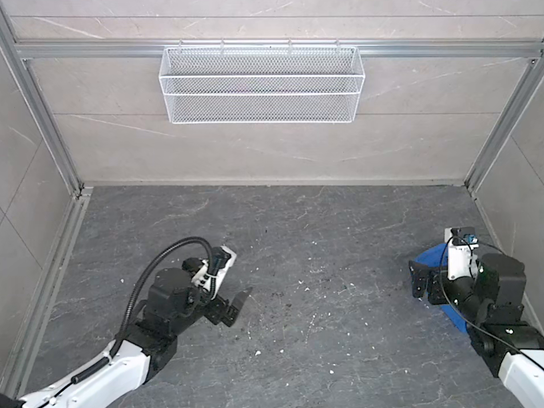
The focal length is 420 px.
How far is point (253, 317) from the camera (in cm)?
95.7
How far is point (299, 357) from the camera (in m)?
0.903
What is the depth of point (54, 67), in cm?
98.9
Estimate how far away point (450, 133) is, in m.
1.137
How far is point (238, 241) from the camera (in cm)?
110.2
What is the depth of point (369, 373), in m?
0.879
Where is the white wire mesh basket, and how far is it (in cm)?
(194, 91), 95.9 cm
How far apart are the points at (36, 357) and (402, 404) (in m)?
0.780
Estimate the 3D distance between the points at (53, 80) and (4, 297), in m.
0.522
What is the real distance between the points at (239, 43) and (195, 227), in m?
0.482
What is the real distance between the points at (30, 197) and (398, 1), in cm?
96.4
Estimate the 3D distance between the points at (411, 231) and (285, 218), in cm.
34.0
